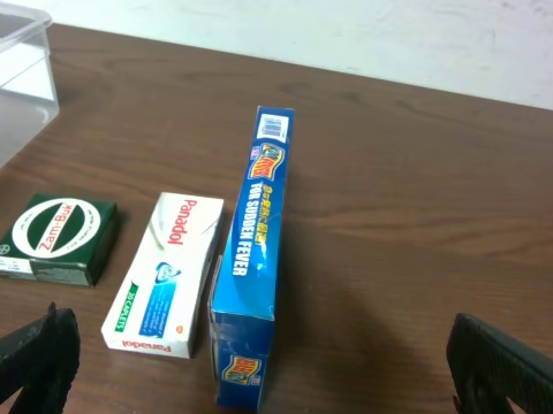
Input: How much more distant than the spot at (91,368) is the spot at (95,284) (cm)? Reply in plain English.
Output: Looks like 3.9 cm.
Input: which one closer to camera, the spot at (325,382) or the spot at (385,43)? Reply in plain English.
Output: The spot at (325,382) is in front.
Input: I'm trying to figure out if the spot at (439,243) or the spot at (515,112) is closer to the camera. Which? Reply in plain English.
Output: The spot at (439,243), I think.
Input: What's the distance to the spot at (342,33) from the camera position (cm)? Reply in plain English.
Output: Estimated at 54.6 cm.
Input: Could you work out the distance between the spot at (342,33) and the spot at (439,243) (cm)? Reply in plain English.
Output: About 35.5 cm, straight-line.
Input: How far apart are the spot at (91,368) and the spot at (515,112) in real space, point to point (cm)? Reply in plain English.
Output: 64.1 cm or so.
Input: Taking depth into account, what's the distance between the spot at (385,43) and the spot at (95,284) (cm)? Reply in plain English.
Output: About 50.7 cm apart.
